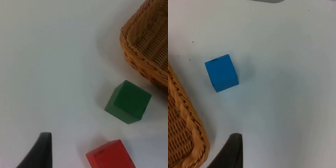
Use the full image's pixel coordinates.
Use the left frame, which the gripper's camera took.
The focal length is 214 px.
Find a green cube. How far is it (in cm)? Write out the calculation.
Location: (127, 102)
Edge pixels: (119, 119), (137, 86)
Size in pixels = sqrt((137 - 119)^2 + (119 - 86)^2) = 38 px
Physical size ≈ 6.5 cm
Distance = focal length * physical size / size in pixels = 214 * 6.5 / 38 = 36.6 cm
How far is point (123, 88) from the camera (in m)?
0.349
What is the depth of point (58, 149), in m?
0.358
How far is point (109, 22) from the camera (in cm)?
45.0
